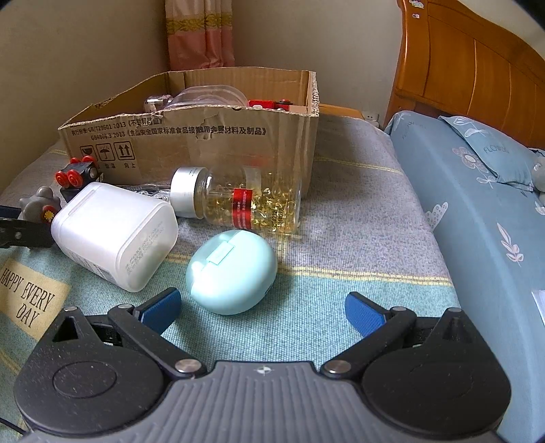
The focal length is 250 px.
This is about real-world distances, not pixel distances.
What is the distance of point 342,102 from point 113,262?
121.5cm

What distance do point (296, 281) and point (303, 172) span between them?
0.275 feet

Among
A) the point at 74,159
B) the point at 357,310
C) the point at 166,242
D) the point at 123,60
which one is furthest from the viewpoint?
the point at 123,60

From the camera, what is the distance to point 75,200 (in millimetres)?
152

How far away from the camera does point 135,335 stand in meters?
0.070

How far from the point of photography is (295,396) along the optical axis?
48 millimetres

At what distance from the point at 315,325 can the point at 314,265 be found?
45 mm

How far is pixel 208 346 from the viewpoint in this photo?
0.432ft

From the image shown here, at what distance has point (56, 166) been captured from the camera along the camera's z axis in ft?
0.881

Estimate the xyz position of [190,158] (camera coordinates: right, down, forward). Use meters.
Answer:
(-0.061, -0.061, 0.194)

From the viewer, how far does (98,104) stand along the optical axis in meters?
0.226

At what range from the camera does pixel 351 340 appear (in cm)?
13.5

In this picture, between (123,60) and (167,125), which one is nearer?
(167,125)

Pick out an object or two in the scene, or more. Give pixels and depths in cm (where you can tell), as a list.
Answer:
- wooden headboard [476, 75]
- mint oval case [231, 273]: 14.1 cm
- capsule bottle [245, 201]: 16.4 cm
- blue quilt [476, 211]: 40.8 cm
- box [190, 147]: 18.6 cm

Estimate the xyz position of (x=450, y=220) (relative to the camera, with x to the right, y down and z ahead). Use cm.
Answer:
(44.1, -3.4, 48.4)

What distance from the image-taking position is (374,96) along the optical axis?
995 mm

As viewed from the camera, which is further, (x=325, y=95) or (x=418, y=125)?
(x=325, y=95)

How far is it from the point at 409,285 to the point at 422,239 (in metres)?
0.057
